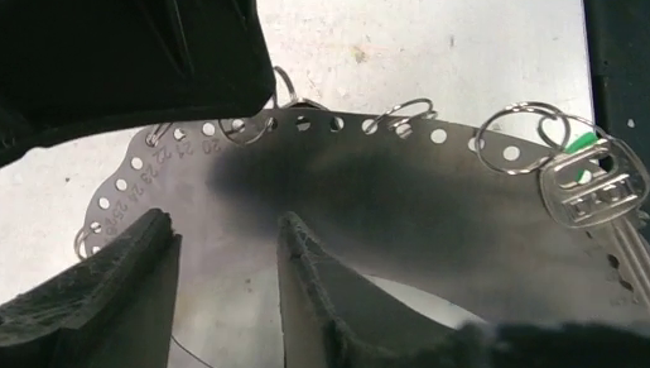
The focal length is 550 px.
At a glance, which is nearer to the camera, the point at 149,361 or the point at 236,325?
the point at 149,361

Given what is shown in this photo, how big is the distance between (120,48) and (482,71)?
0.194 metres

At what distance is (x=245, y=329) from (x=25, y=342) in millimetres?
169

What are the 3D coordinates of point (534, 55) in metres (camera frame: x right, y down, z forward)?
(0.092, -0.058, 0.256)

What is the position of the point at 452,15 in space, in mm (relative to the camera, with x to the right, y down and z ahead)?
(60, -81, 271)

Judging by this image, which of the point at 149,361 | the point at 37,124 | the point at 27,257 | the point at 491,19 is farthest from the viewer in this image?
the point at 491,19

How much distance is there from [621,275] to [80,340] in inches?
6.53

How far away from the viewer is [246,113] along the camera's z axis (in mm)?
136

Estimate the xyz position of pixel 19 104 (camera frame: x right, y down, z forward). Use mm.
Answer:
(-47, -12, 78)

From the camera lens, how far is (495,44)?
0.261 metres

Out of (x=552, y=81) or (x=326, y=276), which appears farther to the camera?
(x=552, y=81)

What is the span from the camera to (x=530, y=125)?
0.241 metres

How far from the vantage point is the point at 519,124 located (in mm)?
241

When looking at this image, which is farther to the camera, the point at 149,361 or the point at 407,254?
the point at 407,254

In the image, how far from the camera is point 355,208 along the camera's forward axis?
193mm

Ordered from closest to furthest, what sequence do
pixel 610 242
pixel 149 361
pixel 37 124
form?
pixel 37 124, pixel 149 361, pixel 610 242

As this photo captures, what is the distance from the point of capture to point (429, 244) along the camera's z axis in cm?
19.9

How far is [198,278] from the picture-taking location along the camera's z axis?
8.55 inches

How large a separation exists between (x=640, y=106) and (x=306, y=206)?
14.6 centimetres

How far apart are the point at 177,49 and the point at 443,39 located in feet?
0.606

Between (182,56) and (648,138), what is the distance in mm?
200

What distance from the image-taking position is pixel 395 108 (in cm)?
25.0

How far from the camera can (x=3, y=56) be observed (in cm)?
7.4
